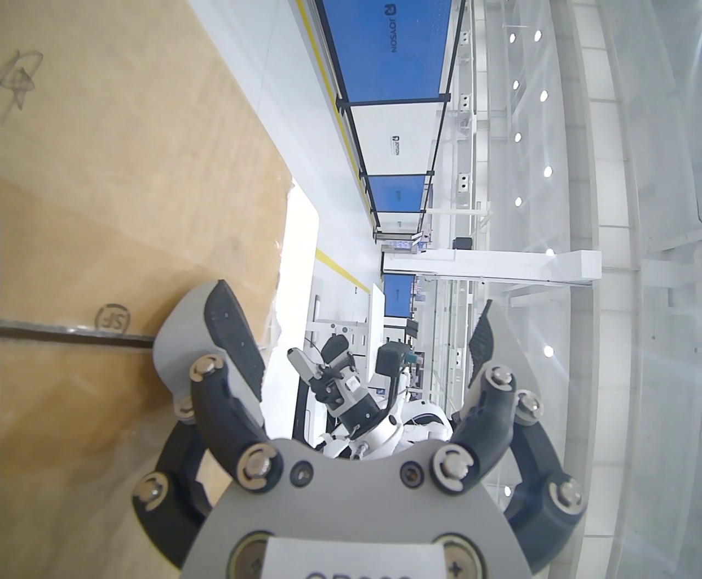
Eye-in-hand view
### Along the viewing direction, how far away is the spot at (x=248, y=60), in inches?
Roughly 49.7 in.

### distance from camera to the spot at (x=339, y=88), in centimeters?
Roughly 248.9 cm.

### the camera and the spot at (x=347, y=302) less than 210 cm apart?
No.

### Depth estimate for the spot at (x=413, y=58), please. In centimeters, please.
Roughly 212.5 cm.

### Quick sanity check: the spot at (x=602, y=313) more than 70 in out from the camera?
Yes.

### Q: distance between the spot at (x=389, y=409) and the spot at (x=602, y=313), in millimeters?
Roughly 5119 mm.

